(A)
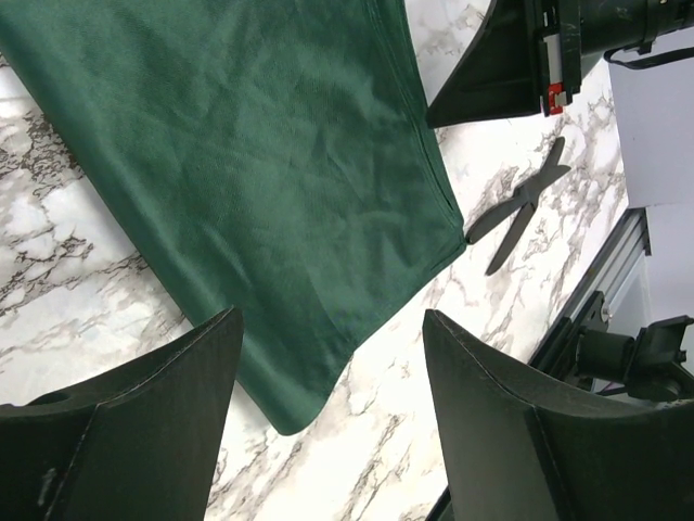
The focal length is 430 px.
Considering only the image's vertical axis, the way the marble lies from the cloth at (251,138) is down.
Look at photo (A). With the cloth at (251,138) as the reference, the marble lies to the left in the picture.
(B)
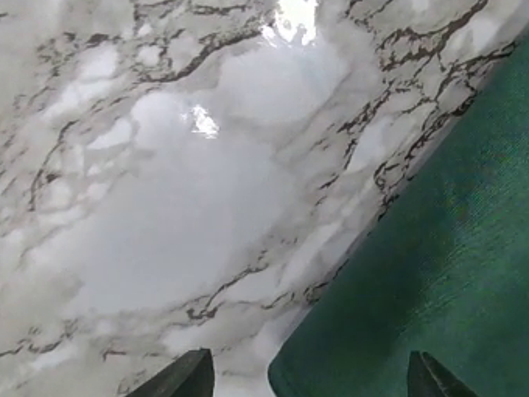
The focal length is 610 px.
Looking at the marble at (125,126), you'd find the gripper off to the right in this shot.
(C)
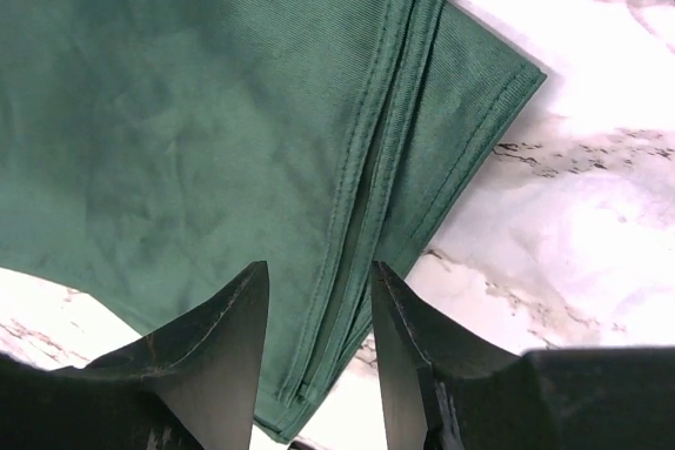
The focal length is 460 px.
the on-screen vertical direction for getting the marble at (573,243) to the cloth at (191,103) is up
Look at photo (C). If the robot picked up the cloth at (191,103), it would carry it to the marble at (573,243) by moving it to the right in the frame.
